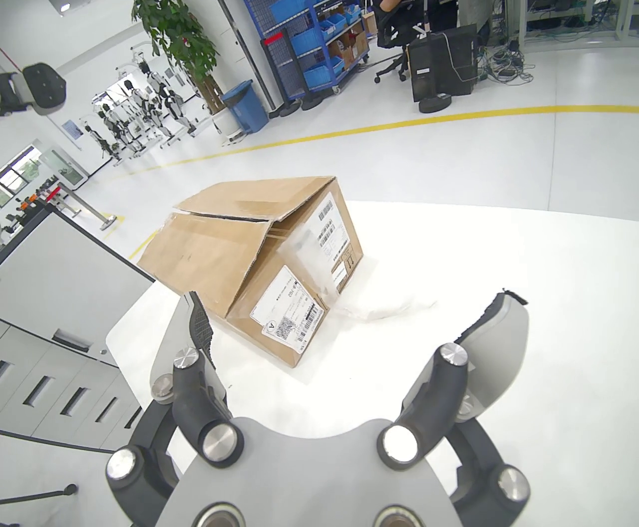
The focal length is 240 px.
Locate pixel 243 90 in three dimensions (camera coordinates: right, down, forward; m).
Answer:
(-0.924, -2.313, 3.040)

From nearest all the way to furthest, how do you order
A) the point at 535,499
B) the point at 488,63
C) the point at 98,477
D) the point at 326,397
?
the point at 535,499, the point at 326,397, the point at 98,477, the point at 488,63

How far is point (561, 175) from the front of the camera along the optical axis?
1073 mm

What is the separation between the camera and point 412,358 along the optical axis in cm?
31.5

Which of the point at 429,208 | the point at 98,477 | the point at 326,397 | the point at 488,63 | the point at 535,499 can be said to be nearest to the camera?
the point at 535,499

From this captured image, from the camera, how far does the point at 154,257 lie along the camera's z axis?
42.4cm

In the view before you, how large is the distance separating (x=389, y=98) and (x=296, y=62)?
138.7cm

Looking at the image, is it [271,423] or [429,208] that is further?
[429,208]

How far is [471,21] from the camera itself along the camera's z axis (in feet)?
5.84

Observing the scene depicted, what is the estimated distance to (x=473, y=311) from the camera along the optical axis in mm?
318

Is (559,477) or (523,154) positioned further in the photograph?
(523,154)

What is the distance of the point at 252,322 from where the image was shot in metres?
0.29

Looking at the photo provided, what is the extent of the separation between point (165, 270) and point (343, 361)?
0.996ft

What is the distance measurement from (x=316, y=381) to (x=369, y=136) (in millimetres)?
2190

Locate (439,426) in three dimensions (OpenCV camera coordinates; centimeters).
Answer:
(3.3, 4.2, 6.4)

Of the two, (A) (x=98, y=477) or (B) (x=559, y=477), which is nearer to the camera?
(B) (x=559, y=477)

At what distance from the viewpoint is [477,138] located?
1.48 meters

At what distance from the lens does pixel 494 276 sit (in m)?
0.33

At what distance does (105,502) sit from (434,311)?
5.372 ft

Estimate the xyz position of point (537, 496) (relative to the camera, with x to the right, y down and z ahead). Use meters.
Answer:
(0.200, 0.202, 0.195)

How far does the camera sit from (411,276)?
38.7 cm

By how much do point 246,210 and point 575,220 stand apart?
493 millimetres

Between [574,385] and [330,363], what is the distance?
0.893 ft
